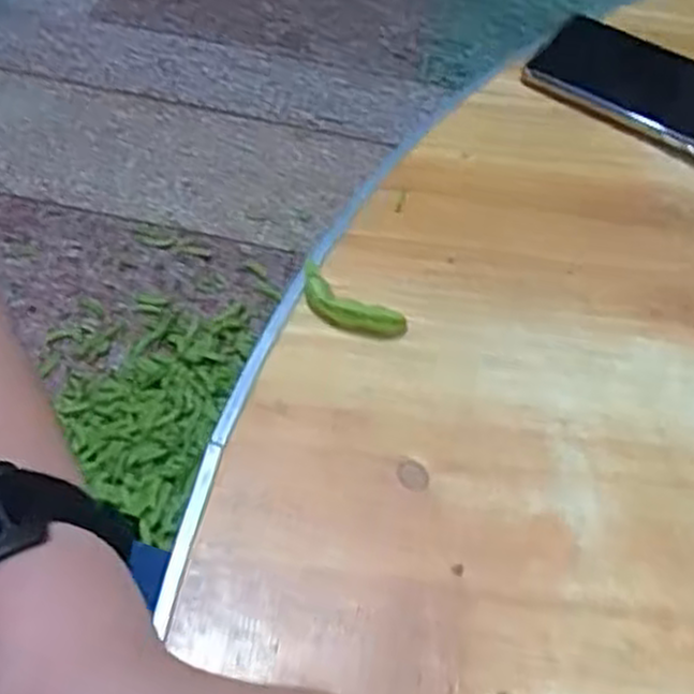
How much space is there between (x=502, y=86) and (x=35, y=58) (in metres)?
1.185

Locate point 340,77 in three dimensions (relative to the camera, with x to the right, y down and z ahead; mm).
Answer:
(-11, -479, 1445)

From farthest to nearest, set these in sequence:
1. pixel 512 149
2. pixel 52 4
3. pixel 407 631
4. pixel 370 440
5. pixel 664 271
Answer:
pixel 52 4, pixel 512 149, pixel 664 271, pixel 370 440, pixel 407 631

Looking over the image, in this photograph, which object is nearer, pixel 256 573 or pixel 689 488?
pixel 256 573

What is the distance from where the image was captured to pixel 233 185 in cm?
134.7

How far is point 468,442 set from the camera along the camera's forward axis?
33.7 centimetres

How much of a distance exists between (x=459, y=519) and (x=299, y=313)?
0.112 m

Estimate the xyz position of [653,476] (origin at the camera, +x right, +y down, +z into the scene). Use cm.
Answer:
(12.6, 5.3, 34.0)

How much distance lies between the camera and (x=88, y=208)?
128.0 centimetres

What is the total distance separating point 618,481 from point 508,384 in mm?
59

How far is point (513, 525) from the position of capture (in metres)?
0.319

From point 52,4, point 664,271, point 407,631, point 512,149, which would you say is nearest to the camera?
point 407,631

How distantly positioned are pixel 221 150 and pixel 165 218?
0.538ft

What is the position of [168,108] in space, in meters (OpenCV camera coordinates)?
(-0.306, -0.409, 1.398)

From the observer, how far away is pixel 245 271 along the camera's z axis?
126.1cm

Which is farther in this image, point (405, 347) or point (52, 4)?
point (52, 4)

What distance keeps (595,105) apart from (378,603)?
301 millimetres

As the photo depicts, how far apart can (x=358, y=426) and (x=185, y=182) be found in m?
1.078

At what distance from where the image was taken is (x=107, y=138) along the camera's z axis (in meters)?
1.354

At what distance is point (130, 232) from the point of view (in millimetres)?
1270

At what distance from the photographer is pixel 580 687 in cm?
28.9

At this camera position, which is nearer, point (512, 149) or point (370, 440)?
point (370, 440)

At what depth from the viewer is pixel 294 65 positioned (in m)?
1.462
